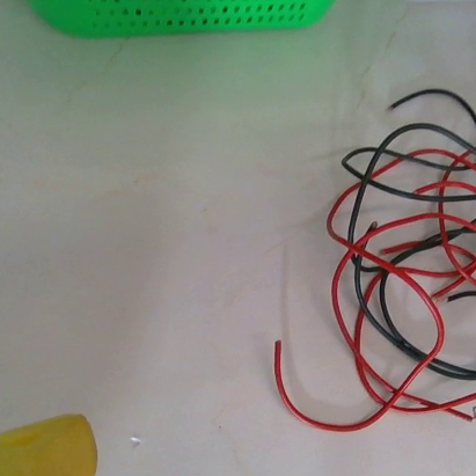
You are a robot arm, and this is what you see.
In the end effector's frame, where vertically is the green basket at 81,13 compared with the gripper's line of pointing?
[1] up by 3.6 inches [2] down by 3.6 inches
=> 1
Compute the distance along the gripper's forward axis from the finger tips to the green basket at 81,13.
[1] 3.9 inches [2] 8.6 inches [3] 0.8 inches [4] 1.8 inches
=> 2
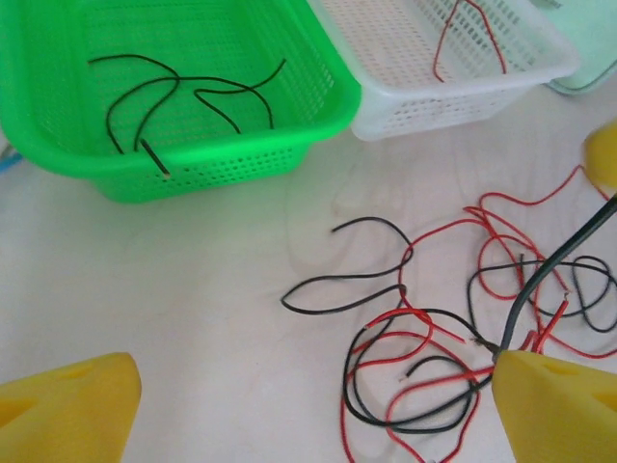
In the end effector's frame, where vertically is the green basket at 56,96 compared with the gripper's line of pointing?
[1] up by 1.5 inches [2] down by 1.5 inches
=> 1
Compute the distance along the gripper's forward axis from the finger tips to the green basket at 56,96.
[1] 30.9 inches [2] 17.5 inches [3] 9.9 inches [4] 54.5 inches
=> 3
